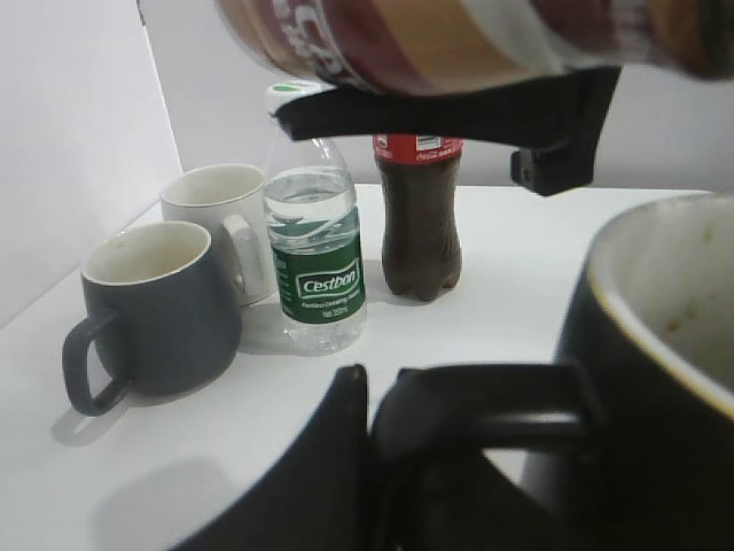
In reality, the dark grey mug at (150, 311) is 10.0 cm wide.
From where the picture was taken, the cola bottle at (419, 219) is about 40.2 cm away.
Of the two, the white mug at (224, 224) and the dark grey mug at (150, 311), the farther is the white mug.
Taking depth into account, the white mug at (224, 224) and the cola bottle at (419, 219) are 13.9 cm apart.
